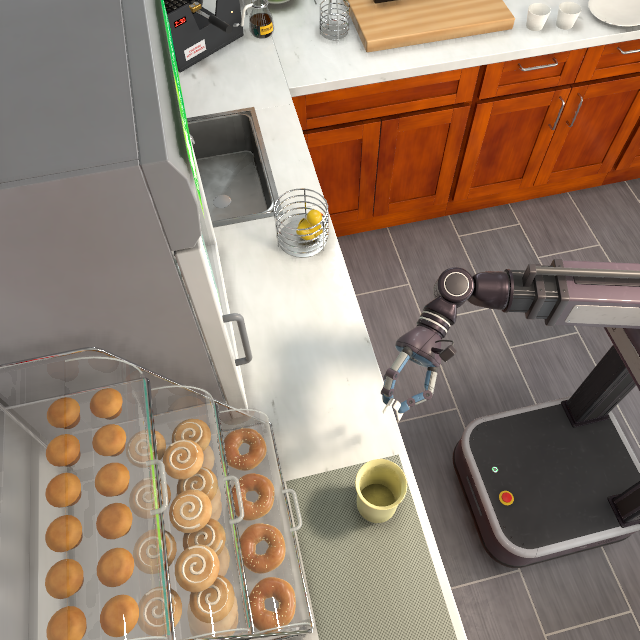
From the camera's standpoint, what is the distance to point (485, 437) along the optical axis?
82.99 inches

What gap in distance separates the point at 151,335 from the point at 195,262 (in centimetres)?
20.5

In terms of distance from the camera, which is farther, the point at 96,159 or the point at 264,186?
the point at 264,186

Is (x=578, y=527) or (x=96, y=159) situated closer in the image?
(x=96, y=159)

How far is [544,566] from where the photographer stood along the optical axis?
2.120 m

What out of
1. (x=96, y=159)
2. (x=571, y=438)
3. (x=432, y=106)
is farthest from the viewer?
(x=432, y=106)

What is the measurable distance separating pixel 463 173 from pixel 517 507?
145.5 centimetres

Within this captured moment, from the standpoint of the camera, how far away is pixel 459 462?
217.2 cm

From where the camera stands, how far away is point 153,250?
0.871 meters

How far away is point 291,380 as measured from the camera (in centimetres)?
149.9

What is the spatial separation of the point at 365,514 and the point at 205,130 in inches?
54.00

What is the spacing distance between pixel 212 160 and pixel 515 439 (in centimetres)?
143.3

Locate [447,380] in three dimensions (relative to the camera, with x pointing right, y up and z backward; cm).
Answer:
(52.5, -24.9, -250.2)

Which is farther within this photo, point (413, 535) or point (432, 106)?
point (432, 106)

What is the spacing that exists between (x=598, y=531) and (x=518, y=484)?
0.274 metres

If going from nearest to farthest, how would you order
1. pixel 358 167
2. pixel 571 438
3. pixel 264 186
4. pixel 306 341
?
pixel 306 341
pixel 264 186
pixel 571 438
pixel 358 167

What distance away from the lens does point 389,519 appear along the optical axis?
1.318 meters

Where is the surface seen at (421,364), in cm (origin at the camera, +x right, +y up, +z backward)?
(19.2, -8.4, -114.6)

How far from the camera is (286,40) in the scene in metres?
2.224

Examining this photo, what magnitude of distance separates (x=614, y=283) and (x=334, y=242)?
80.6 centimetres

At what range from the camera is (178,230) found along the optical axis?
0.849 m

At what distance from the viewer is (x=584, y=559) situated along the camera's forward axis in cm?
213.0

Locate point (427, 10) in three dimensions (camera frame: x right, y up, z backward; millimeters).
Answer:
(395, 1138, -2233)
